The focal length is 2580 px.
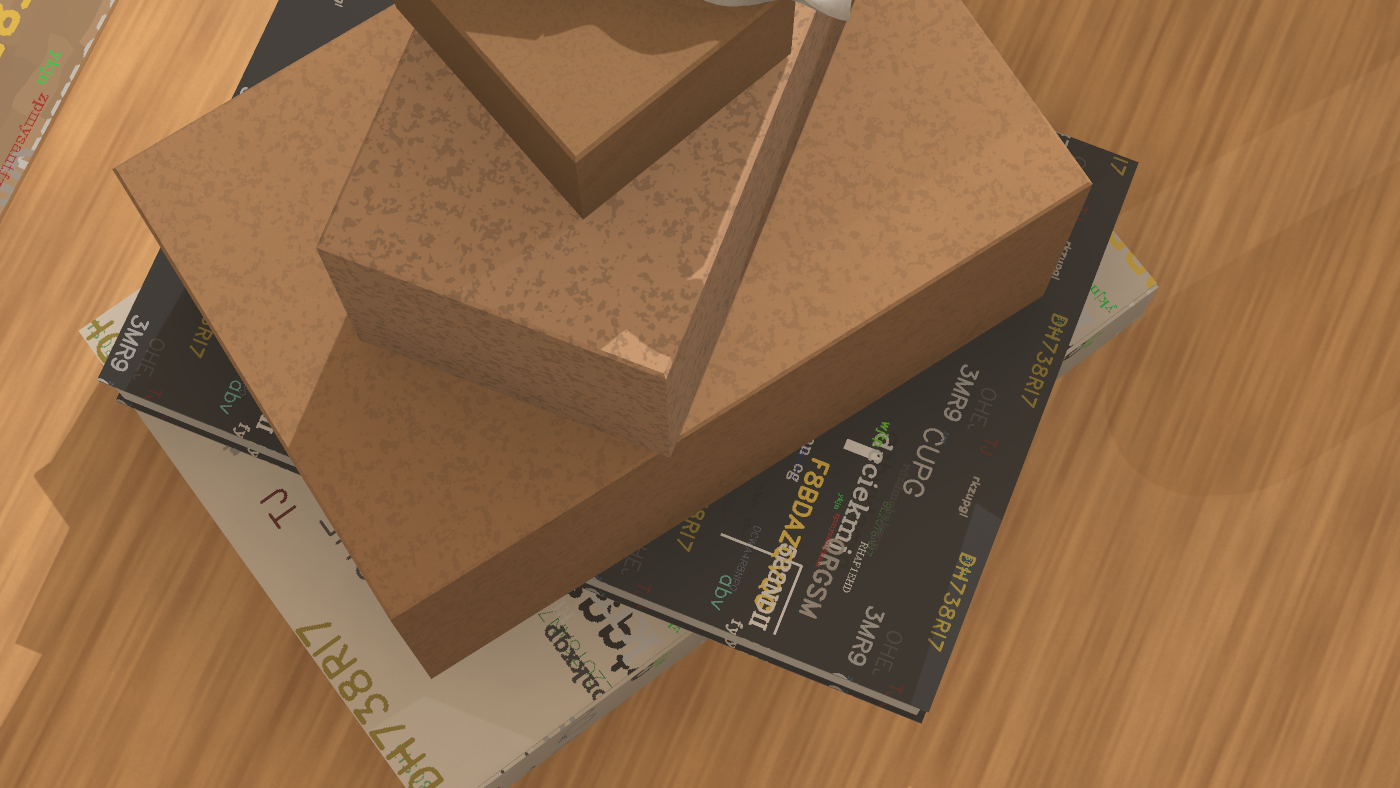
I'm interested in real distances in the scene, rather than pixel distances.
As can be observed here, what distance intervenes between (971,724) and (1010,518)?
0.194 feet

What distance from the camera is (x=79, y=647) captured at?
2.351 feet

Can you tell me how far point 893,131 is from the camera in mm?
600

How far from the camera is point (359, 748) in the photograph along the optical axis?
71.0 cm

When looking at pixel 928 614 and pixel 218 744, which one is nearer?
pixel 928 614

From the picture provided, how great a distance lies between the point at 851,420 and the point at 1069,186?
0.107 m

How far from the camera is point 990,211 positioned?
0.595 metres

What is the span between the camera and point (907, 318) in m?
0.610

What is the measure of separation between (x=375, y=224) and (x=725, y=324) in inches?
3.94

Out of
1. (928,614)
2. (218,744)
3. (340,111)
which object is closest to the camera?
(340,111)

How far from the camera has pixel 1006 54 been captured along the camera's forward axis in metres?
0.761

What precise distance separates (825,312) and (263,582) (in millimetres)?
190

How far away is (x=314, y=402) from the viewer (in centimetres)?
58.4

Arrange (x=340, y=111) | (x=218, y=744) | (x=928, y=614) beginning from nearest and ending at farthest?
(x=340, y=111)
(x=928, y=614)
(x=218, y=744)

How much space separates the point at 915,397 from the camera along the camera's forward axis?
67.9 cm

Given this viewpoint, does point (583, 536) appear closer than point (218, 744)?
Yes

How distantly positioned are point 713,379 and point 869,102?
3.00 inches

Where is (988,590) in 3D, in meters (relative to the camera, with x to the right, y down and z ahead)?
(0.081, 0.055, 0.721)

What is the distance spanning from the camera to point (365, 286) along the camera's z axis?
53.6cm

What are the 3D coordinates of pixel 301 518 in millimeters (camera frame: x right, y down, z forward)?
(-107, 34, 694)

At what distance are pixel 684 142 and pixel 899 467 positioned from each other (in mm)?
174

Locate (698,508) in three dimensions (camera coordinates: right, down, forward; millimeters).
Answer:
(0, 30, 666)
